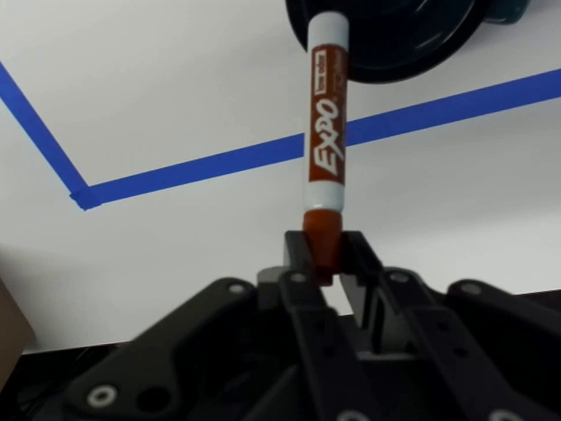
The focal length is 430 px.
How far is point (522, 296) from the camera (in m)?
0.477
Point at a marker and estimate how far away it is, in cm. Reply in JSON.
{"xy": [327, 25], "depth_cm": 18.9}
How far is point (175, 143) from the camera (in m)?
0.392
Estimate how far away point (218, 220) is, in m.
0.449
